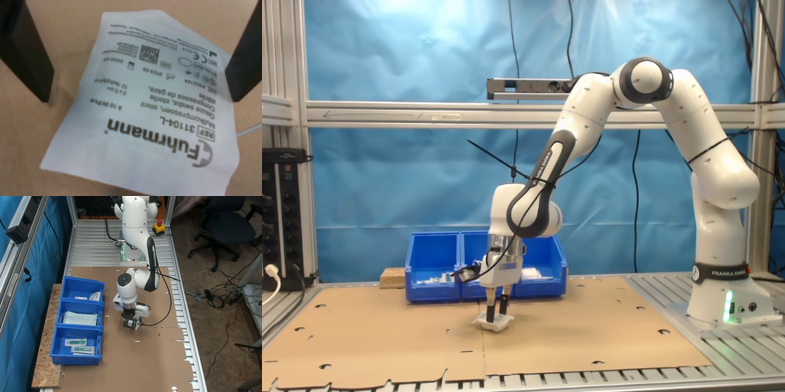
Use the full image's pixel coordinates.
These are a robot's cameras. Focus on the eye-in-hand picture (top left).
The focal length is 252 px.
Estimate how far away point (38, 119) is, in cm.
11.8
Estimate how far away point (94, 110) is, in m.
0.098
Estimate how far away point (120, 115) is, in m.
0.096
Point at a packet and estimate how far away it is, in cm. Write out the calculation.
Pixel: (152, 110)
Opposite edges: (79, 84), (234, 122)
Span in pixels = √((234 - 79)² + (122 - 84)²) = 160 px
Real span ≈ 6.7 cm
Depth = focal length · real span / span in pixels = 252 · 6.7 / 160 = 10.6 cm
